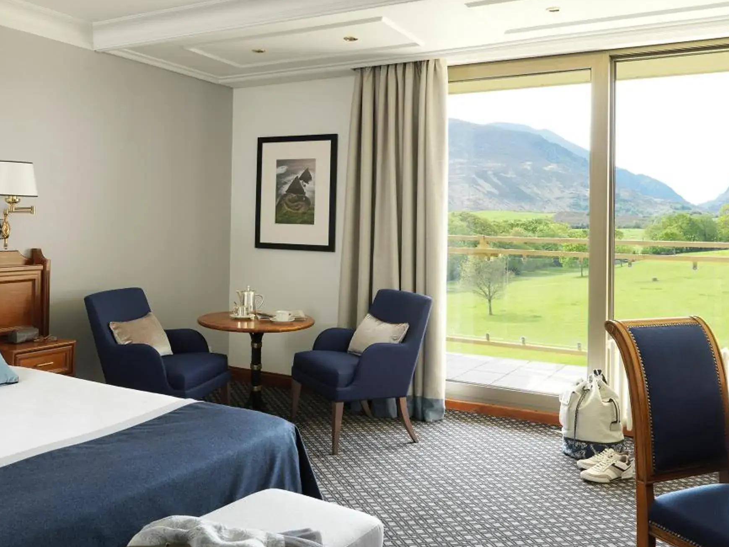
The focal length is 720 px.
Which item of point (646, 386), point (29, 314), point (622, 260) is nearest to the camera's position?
point (646, 386)

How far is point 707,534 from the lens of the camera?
2295mm

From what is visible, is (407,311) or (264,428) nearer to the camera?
(264,428)

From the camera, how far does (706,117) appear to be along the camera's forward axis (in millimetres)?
4715

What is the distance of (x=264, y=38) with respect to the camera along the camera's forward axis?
4.44m

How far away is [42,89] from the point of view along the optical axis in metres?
4.28

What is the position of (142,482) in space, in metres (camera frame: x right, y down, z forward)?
(-0.68, 0.64, 2.22)

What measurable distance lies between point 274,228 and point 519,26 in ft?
8.34

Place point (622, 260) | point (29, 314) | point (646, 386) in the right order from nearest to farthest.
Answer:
point (646, 386)
point (29, 314)
point (622, 260)

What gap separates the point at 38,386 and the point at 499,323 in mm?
3233

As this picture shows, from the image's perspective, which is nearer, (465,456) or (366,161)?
(465,456)

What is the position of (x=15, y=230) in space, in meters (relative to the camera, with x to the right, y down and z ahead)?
(-2.11, -0.26, 4.18)

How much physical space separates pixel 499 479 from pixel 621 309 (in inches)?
62.6

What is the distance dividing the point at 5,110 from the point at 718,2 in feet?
13.1

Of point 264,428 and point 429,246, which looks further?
point 429,246

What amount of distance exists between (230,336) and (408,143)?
226 cm

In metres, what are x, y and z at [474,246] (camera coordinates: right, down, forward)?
(0.79, -0.21, 5.39)

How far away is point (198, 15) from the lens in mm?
4222

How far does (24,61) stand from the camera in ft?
13.6

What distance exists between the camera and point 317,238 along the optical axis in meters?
5.71

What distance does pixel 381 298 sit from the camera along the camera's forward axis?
5018 millimetres

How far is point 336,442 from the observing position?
4.33 meters

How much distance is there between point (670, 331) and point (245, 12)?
2.85 meters
